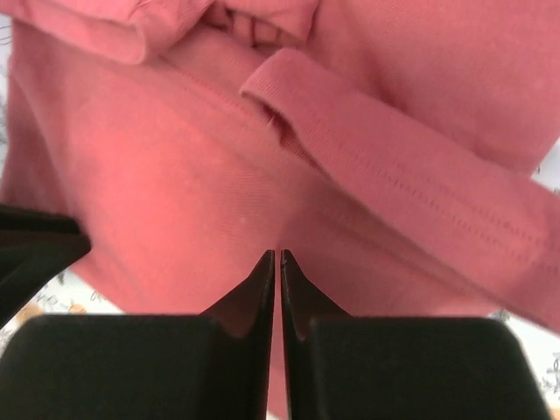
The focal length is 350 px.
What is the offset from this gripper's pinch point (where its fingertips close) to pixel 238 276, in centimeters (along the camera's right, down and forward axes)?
(-1.9, 1.1, 1.9)

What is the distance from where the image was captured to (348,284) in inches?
5.84

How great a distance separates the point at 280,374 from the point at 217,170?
0.109m

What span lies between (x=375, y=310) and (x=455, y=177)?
70 mm

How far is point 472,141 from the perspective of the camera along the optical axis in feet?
0.404

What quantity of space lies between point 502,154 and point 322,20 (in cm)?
8.3

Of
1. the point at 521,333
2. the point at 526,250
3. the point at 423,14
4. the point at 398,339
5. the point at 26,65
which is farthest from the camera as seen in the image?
the point at 26,65

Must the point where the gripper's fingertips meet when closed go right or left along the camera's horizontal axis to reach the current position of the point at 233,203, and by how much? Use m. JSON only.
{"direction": "left", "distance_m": 0.020}

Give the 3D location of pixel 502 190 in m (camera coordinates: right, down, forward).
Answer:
(0.065, -0.007, 0.100)

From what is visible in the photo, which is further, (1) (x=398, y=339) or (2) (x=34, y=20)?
(2) (x=34, y=20)

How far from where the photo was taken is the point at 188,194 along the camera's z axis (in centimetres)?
16.8

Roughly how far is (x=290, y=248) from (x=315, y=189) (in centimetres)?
3.4

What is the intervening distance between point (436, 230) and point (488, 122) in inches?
1.98

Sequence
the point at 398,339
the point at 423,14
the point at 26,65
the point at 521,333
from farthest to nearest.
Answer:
the point at 26,65 > the point at 521,333 > the point at 423,14 > the point at 398,339

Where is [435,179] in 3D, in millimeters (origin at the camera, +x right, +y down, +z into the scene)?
(46, -10, 102)

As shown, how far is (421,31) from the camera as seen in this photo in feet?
0.387

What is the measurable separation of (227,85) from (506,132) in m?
0.101

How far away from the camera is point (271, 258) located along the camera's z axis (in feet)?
0.439

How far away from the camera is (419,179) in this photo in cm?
10.2

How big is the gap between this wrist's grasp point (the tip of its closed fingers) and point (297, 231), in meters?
0.014

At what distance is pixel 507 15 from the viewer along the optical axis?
0.358ft

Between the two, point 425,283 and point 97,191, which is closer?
point 425,283

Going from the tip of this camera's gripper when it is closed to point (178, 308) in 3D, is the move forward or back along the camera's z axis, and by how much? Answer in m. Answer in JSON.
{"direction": "forward", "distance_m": 0.038}

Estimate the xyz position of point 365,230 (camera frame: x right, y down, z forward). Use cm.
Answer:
(3.3, 0.6, 13.4)

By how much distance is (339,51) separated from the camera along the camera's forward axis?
0.431ft

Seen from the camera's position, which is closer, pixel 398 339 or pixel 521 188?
pixel 398 339

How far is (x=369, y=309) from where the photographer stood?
0.484 feet
